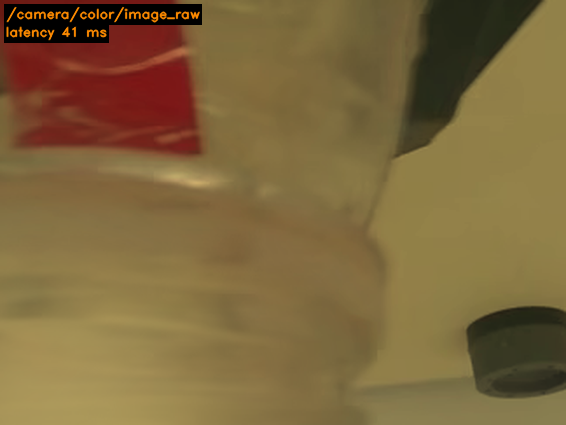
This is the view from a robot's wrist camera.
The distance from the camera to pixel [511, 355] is 17.0 inches.
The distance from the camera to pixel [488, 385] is 17.7 inches.
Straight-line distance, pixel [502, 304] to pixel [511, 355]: 1.3 inches.
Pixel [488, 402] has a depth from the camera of 21.0 inches.
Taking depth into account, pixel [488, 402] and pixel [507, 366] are 4.5 inches apart.
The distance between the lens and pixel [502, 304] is 17.1 inches.
